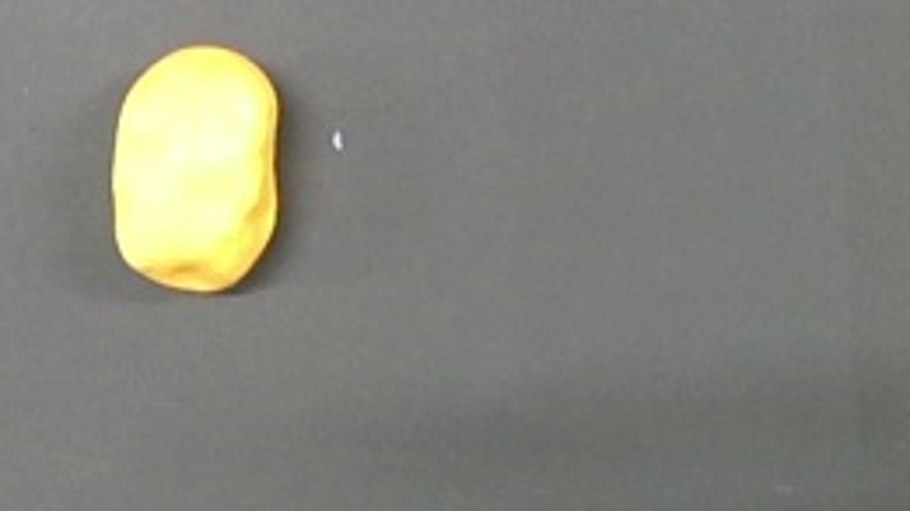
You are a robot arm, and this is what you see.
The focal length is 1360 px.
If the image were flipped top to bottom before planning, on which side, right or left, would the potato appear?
Left
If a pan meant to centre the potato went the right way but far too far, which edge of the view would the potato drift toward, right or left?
Right
